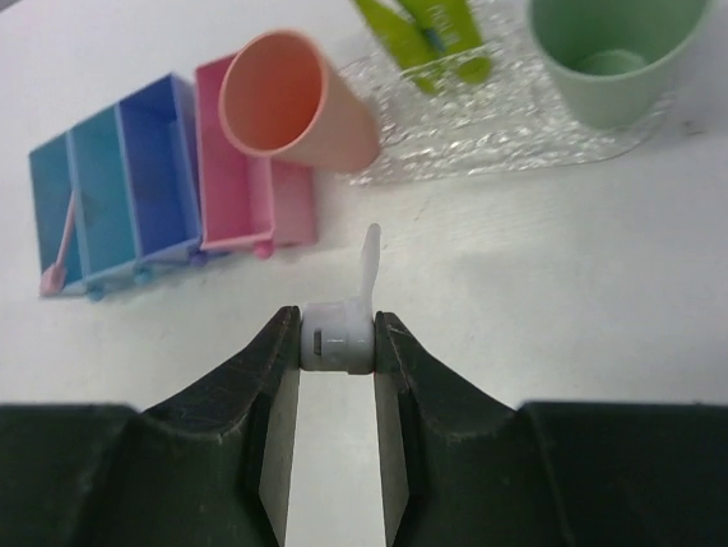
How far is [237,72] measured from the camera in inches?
13.88

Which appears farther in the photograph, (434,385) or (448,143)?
(448,143)

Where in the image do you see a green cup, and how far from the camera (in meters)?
(617,31), 0.341 meters

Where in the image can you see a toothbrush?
(370, 254)

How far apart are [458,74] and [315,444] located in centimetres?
34.3

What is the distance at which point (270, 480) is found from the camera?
0.277 ft

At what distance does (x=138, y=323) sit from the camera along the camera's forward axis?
1.837ft

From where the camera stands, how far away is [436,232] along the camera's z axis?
42.2cm

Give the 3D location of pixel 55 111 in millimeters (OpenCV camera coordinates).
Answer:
(-403, -212, 630)

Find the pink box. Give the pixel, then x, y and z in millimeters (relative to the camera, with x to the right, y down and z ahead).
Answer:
(237,179), at (-123, -92, 481)

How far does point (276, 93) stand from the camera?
1.267 feet

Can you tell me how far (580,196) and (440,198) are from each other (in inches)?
4.23

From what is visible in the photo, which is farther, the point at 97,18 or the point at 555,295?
the point at 97,18

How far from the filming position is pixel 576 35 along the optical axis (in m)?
0.336

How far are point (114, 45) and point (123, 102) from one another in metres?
0.167

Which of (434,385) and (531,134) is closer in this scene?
(434,385)

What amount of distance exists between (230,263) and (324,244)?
0.362 ft

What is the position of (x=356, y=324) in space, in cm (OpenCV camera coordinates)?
(-0.2, 1.4, 13.4)

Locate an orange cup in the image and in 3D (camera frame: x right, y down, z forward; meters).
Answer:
[292,101], at (-0.058, -0.141, 0.404)

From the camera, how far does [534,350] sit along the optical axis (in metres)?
0.389

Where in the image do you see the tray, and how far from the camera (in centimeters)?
(502, 126), 40.1 centimeters

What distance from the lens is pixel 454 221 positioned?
41.6 cm
